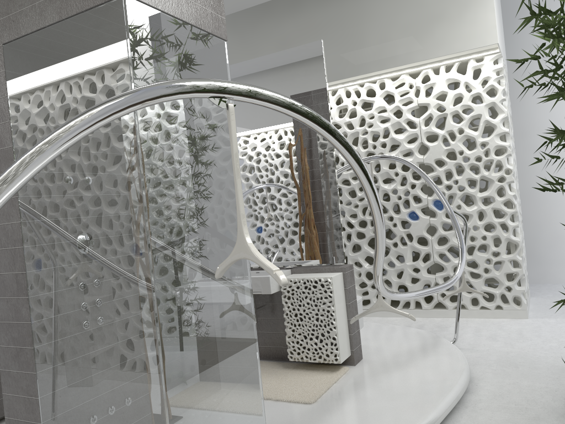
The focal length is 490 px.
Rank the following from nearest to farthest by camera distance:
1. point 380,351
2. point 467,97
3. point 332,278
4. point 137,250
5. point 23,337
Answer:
point 137,250
point 23,337
point 332,278
point 380,351
point 467,97

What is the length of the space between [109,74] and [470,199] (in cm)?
591

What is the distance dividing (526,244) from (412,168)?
11.5 feet

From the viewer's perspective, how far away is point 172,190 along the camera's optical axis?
232cm

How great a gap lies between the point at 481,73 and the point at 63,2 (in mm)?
4922

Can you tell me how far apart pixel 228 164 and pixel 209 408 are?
4.21 ft

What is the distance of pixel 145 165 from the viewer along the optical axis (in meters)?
2.17

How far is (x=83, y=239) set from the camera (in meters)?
2.36

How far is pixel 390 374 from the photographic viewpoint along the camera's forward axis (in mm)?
3906

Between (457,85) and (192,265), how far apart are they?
19.2 ft

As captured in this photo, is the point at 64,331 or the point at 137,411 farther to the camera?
the point at 64,331

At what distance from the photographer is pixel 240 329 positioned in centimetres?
271

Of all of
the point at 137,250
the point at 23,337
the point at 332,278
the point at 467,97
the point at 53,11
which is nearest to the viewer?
the point at 137,250

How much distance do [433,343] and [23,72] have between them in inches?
156

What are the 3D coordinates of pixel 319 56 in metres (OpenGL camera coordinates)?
(0.33, 1.38, -4.33)

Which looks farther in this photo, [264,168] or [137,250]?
[264,168]

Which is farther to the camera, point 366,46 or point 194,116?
point 366,46

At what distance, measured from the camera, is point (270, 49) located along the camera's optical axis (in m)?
6.64

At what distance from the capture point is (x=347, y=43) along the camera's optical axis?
6.12 metres

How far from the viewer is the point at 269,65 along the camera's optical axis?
4.57 m

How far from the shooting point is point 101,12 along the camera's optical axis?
2.23 meters

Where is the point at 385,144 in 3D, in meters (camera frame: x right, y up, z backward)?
(1.44, 0.94, -6.80)

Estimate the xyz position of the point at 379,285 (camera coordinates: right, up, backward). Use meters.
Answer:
(0.62, -0.47, -3.11)
